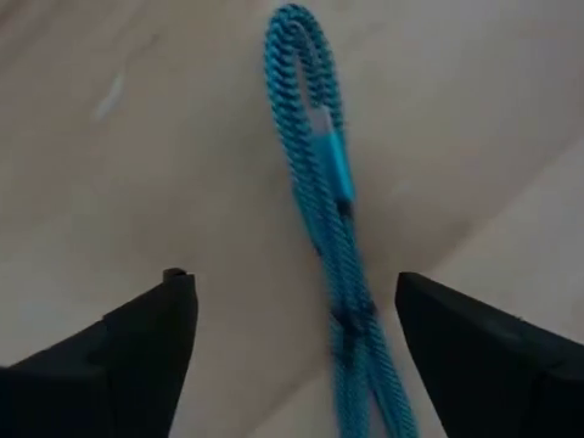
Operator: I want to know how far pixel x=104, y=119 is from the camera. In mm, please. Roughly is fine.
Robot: 109 mm
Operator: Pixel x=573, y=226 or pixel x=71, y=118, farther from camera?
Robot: Pixel x=573, y=226
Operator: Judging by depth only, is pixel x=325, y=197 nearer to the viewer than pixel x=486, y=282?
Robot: Yes
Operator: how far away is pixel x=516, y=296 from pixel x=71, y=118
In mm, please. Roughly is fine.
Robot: 160 mm
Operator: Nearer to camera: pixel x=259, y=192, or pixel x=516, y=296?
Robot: Pixel x=259, y=192
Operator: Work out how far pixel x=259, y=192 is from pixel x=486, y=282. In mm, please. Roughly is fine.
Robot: 88 mm
